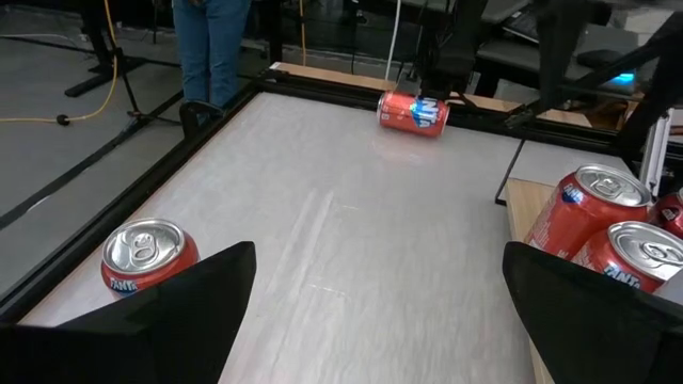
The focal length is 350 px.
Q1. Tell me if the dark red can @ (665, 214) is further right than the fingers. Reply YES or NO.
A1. YES.

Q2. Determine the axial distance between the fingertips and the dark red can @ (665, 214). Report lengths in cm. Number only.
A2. 15.3

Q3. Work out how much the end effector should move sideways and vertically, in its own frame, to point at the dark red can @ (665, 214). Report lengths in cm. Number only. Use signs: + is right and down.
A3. (24.3, 5.1)

